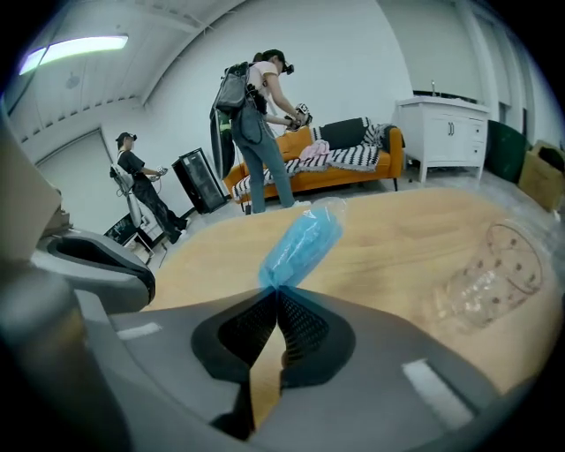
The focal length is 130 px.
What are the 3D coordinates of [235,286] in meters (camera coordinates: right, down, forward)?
(-0.078, 0.111, 0.216)

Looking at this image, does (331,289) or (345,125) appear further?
(345,125)

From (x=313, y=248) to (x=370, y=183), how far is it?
1.501 metres

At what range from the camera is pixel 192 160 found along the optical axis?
5.966 feet

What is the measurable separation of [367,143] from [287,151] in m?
0.873

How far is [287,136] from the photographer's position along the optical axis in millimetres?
1360

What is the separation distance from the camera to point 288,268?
0.367ft

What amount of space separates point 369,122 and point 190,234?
2.772 metres

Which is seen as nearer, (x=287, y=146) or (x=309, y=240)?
(x=309, y=240)

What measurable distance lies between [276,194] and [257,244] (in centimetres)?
106.4

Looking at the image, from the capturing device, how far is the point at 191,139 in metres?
1.863

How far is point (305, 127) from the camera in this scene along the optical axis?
1291 millimetres

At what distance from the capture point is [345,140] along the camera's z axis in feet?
4.064

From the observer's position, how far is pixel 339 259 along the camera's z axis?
0.634 ft

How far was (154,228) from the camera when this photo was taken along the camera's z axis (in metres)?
2.041

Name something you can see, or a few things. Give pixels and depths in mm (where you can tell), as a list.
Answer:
- blue wrapper [301, 247]: 117 mm
- orange sofa [330, 177]: 1031 mm
- clear cup [490, 274]

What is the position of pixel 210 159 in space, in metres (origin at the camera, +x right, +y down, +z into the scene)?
(-1.178, -1.101, 2.006)

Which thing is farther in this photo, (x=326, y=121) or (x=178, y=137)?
(x=178, y=137)
